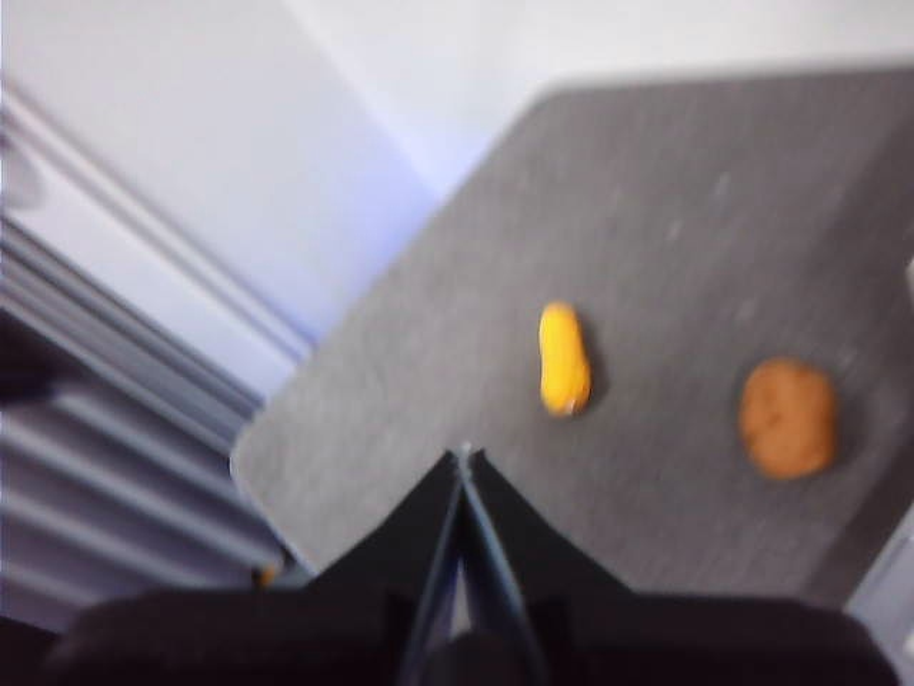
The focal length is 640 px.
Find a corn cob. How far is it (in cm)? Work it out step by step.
Pixel: (564, 360)
Endpoints: (540, 360), (587, 358)
Size in pixels = √((587 - 540)² + (360 - 358)²) = 47 px
Actual size ≈ 4.5 cm
Distance = focal length · actual size / size in pixels = 640 · 4.5 / 47 = 61.3 cm
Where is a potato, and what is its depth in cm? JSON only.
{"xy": [787, 418], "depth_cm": 43.7}
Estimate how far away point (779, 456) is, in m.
0.437
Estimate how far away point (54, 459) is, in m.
1.421
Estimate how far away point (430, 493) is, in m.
0.108
